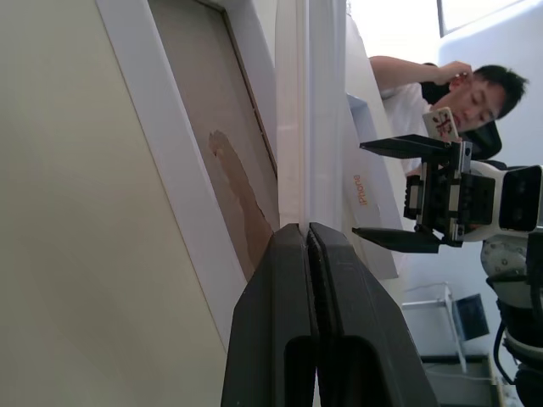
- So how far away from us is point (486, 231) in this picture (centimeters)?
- Maybe 24 centimeters.
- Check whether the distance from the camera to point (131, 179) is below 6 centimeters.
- Nope.
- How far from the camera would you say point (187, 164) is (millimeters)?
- Approximately 148 millimeters.
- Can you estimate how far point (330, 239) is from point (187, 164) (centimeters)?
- Approximately 9 centimeters.
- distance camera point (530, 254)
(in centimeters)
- 23 centimeters from the camera.
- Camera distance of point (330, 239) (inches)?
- Maybe 3 inches.
